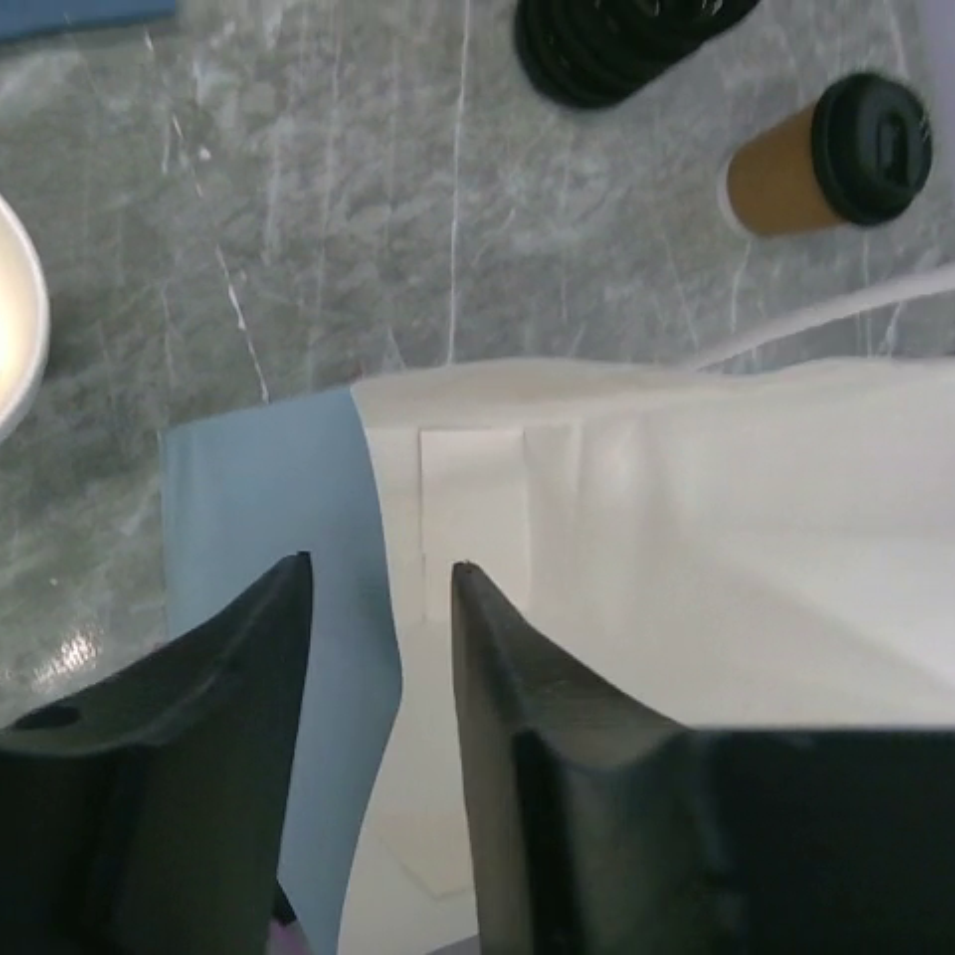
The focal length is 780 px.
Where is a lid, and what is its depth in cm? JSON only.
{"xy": [872, 128], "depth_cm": 43.2}
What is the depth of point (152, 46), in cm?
37.0
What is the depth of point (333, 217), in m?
0.410
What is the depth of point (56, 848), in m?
0.053
